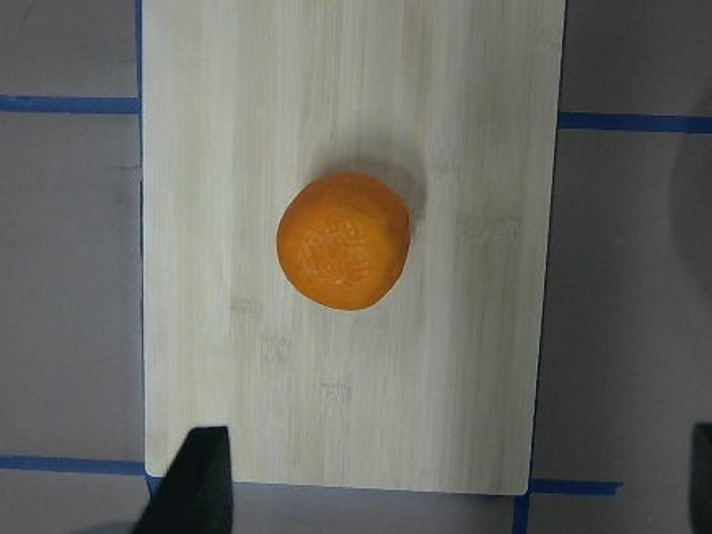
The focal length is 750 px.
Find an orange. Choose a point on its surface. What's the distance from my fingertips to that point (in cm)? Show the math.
Where the fingertips would meet: at (453, 444), depth ≈ 16.0 cm
Orange: at (342, 240), depth ≈ 38.4 cm
Forward = object depth − fingertip depth = 38.4 − 16.0 = 22.4 cm
Right of the fingertips ≈ -4.0 cm
Down from the fingertips ≈ -2.2 cm
Total distance = √(forward² + right² + down²) = √(22.4² + (-4.0)² + (-2.2)²) = 22.9 cm
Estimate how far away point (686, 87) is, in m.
0.443
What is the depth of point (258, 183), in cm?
44.6
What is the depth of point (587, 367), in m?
0.472
